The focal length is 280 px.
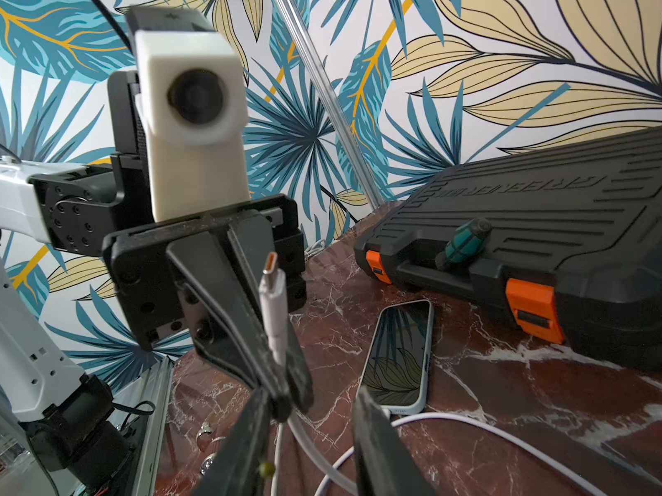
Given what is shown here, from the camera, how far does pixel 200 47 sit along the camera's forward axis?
91 millimetres

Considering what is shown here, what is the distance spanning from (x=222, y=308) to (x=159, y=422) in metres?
0.516

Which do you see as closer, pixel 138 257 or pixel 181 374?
pixel 138 257

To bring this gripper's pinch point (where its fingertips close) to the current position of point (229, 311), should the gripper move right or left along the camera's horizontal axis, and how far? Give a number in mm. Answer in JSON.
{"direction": "left", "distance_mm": 32}

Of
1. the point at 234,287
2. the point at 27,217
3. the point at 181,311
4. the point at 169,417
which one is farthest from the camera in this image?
the point at 169,417

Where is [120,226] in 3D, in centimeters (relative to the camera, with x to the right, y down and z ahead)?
(-15.1, -1.5, 18.8)

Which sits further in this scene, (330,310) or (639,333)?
(330,310)

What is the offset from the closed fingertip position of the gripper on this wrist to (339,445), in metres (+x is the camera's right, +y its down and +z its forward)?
(0.014, 0.137, 0.191)

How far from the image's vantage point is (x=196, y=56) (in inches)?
3.54

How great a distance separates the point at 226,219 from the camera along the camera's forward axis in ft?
0.466

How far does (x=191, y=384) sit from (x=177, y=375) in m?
0.082

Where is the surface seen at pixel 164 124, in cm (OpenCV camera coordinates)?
(-6.1, -4.2, 9.7)

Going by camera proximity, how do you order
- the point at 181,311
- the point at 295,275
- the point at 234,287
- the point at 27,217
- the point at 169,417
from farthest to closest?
the point at 169,417
the point at 27,217
the point at 295,275
the point at 181,311
the point at 234,287

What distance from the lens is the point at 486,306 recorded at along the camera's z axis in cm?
30.2

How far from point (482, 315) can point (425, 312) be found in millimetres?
64

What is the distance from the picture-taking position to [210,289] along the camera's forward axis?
0.108 metres

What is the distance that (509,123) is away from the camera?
49.2 centimetres

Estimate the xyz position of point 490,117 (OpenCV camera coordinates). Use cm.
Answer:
(27.7, -21.4, 50.8)

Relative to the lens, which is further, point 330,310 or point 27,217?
point 330,310

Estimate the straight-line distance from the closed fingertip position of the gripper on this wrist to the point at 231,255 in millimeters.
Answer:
74

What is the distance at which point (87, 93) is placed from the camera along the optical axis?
56.4 cm

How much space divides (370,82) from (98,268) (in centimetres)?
76.6

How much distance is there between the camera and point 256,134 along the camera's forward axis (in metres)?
0.739

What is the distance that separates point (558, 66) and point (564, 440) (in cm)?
43.3

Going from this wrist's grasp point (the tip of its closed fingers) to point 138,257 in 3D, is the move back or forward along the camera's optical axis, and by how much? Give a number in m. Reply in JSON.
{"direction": "forward", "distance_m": 0.023}

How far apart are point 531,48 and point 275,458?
590mm

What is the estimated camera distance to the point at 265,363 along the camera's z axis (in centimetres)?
9.4
